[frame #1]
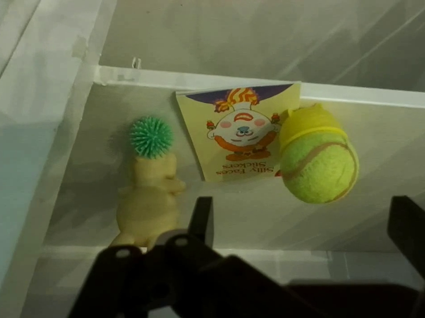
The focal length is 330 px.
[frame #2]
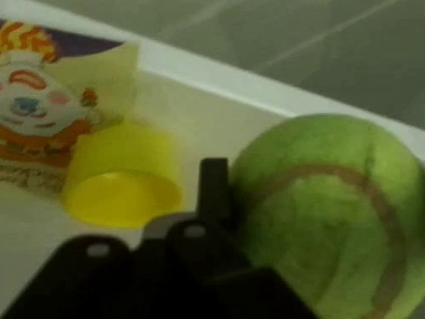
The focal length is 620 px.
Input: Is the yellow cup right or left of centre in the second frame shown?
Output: left
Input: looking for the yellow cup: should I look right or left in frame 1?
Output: right
